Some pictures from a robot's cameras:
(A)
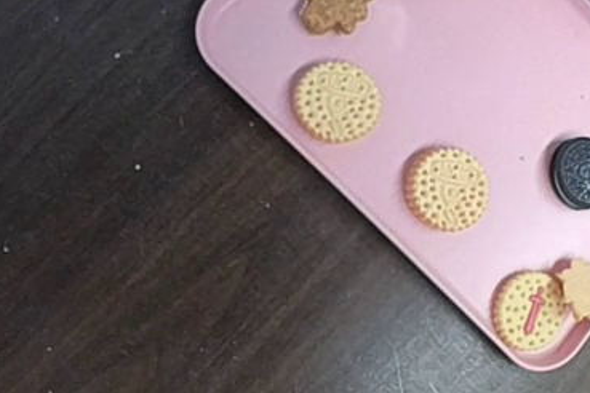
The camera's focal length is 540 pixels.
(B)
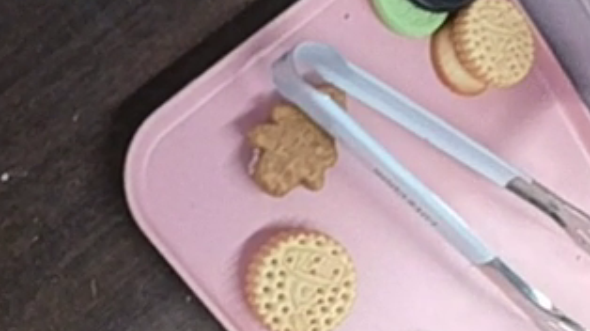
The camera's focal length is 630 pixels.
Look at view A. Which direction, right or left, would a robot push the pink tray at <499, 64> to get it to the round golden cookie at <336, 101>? left
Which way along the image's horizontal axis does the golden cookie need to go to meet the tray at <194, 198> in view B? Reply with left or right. left
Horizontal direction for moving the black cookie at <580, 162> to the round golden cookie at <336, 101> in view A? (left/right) left
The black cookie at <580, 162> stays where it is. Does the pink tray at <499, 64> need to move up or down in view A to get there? down
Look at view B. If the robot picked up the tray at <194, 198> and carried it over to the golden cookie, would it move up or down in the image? down
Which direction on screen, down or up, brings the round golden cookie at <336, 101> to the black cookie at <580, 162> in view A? down
